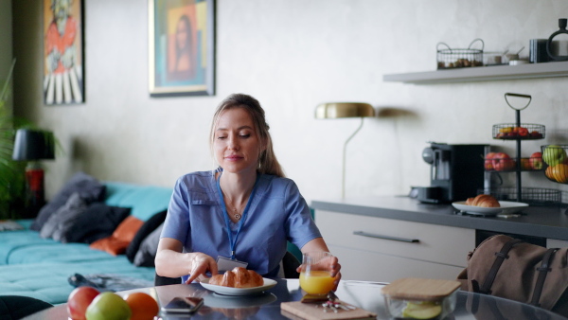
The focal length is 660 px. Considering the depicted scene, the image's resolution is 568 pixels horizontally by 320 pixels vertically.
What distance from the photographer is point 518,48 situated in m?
2.90

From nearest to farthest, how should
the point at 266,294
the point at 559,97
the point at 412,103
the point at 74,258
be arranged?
the point at 266,294
the point at 559,97
the point at 412,103
the point at 74,258

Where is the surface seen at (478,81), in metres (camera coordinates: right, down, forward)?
(0.90, -0.36, 3.07)

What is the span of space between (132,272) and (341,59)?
64.6 inches

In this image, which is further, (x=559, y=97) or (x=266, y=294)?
(x=559, y=97)

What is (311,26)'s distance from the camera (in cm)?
384

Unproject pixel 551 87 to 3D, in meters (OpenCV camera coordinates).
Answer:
(1.13, -0.31, 2.80)

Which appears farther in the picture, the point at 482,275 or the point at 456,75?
the point at 456,75

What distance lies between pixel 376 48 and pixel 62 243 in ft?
8.30

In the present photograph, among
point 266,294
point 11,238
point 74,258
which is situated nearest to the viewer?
point 266,294

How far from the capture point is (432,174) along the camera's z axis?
306cm

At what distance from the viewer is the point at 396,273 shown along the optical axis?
2713mm

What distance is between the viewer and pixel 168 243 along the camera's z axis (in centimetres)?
200

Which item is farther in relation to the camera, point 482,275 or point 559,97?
point 559,97

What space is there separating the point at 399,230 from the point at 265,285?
1210mm

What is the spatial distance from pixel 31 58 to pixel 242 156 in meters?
5.44

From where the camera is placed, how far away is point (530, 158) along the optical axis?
9.06ft

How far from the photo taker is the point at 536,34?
2840 mm

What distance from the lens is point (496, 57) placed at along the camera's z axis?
287 centimetres

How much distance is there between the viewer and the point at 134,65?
536 cm

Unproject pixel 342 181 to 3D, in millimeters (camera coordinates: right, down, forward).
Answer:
(321, 117, 3664)

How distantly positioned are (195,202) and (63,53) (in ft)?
15.4

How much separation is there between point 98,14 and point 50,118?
132cm
